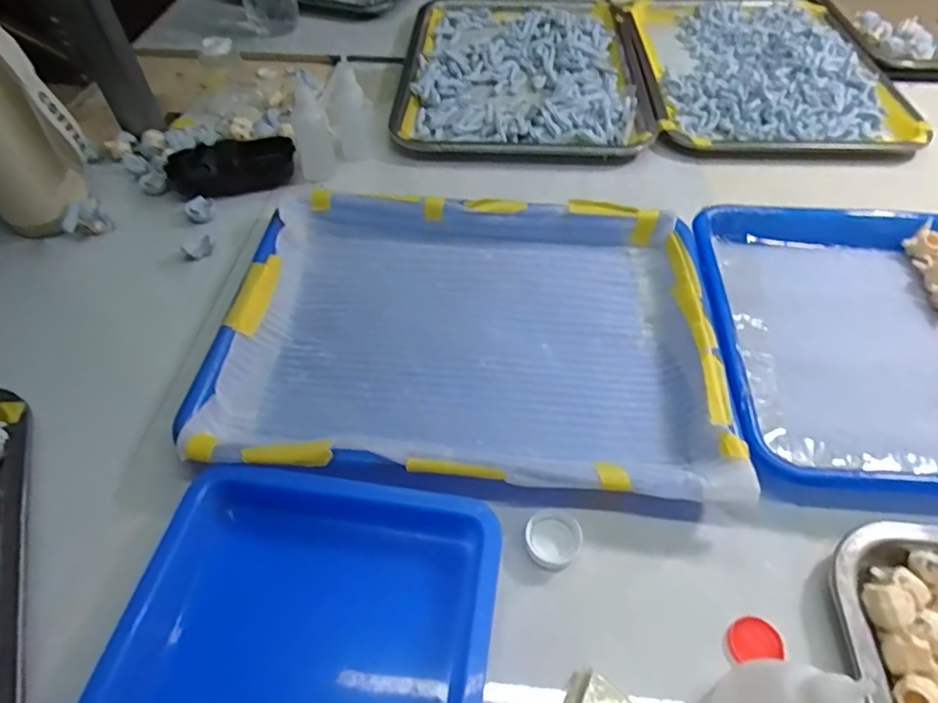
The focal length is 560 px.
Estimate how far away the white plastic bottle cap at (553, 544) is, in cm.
31.2
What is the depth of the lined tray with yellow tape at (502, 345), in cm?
39.8
